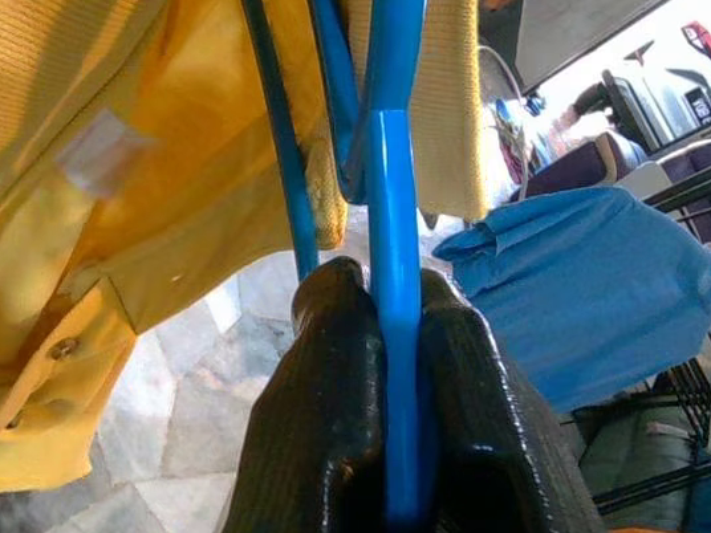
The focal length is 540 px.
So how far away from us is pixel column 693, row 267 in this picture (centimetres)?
67.8
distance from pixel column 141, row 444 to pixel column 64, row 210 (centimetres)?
73.8
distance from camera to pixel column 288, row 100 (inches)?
6.3
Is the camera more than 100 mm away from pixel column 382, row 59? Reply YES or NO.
NO.
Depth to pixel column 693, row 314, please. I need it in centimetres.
74.2
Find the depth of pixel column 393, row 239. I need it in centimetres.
7.7
